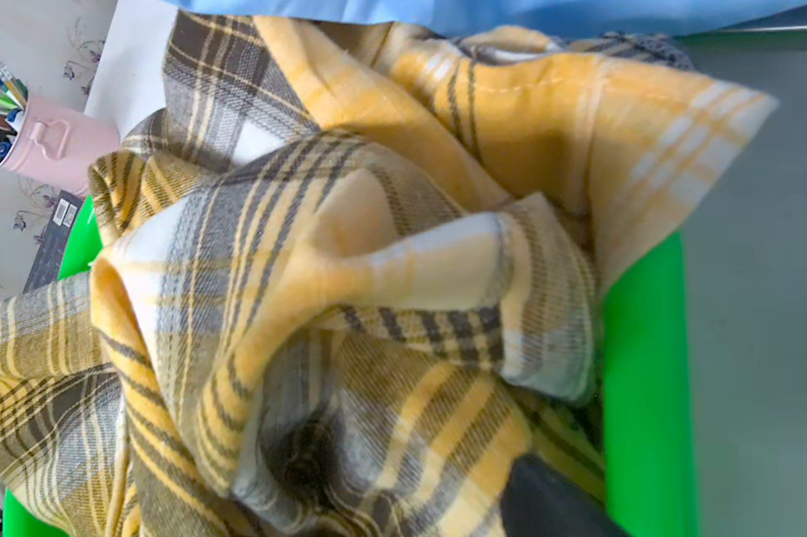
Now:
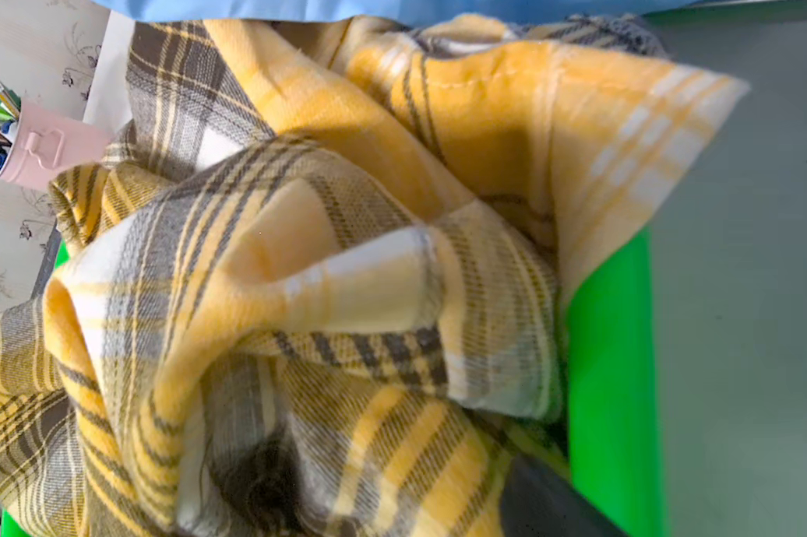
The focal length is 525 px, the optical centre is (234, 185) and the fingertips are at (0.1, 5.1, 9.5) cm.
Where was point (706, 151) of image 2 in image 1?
[738, 159]
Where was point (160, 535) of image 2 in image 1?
[212, 502]
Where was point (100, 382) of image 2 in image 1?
[152, 356]
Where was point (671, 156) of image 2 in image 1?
[707, 162]
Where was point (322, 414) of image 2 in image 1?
[372, 390]
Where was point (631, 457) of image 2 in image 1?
[665, 437]
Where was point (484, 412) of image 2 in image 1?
[527, 390]
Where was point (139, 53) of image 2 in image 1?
[180, 46]
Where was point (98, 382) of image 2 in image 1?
[150, 356]
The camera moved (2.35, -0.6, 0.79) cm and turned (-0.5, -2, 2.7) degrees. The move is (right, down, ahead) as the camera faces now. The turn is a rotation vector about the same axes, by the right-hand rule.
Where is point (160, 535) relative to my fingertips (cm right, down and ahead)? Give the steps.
Match in image 1: (212, 502)
Lens distortion: small
Corrected for the turn = (212, 502) rotated by (0.5, 2, -2.7) degrees = (245, 496)
Disparity in x = 245 - 160 = 85 px
Pixels from centre = 245 - 234 = 11 px
Depth = (focal length × move right - pixels from centre × move ahead) / disparity = (525 × 2.35 - 11 × 0.79) / 85 = (1233.75 - 8.69) / 85 = 1225.06 / 85 = 14.4 cm
Right of the camera ≈ -2.0 cm
Down from the camera ≈ 9.0 cm
From the fingertips = (right, down, depth) - fingertips = (-2.0, 9.0, 14.4) - (0.1, 5.1, 9.5) = (-2.1, 3.9, 4.9) cm
Between the fingers? no
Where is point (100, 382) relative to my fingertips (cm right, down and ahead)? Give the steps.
Match in image 1: (152, 356)
Lens distortion: small
Corrected for the turn = (152, 356) rotated by (0.5, 2, -2.7) degrees = (179, 353)
Disparity in x = 179 - 100 = 79 px
Pixels from centre = 179 - 234 = -55 px
Depth = (focal length × move right - pixels from centre × move ahead) / disparity = (525 × 2.35 - (-55) × 0.79) / 79 = (1233.75 - (-43.45)) / 79 = 1277.2 / 79 = 16.2 cm
Right of the camera ≈ -4.1 cm
Down from the camera ≈ 5.7 cm
From the fingertips = (right, down, depth) - fingertips = (-4.1, 5.7, 16.2) - (0.1, 5.1, 9.5) = (-4.2, 0.6, 6.7) cm
Between the fingers? no
